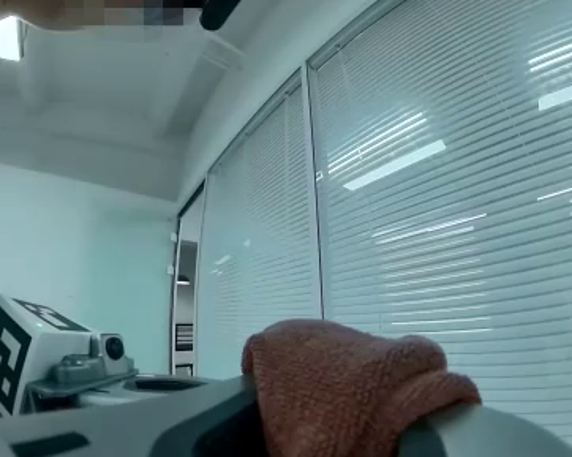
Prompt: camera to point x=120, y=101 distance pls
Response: 1.849 m

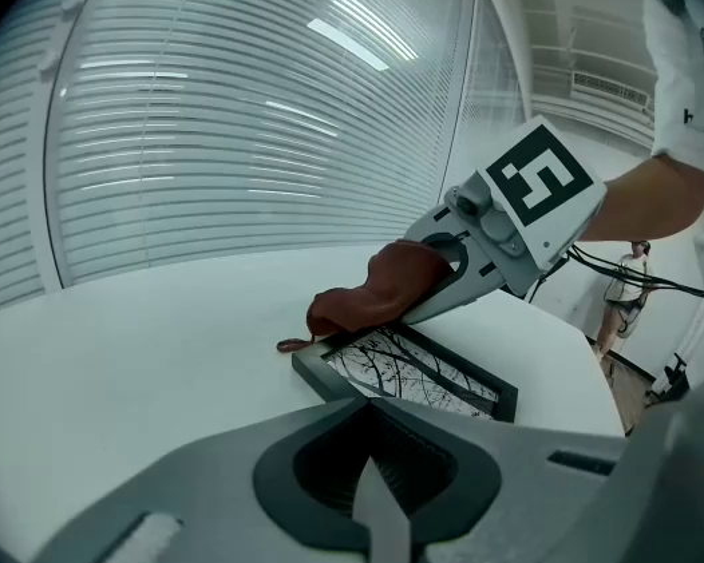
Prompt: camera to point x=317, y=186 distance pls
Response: 0.480 m

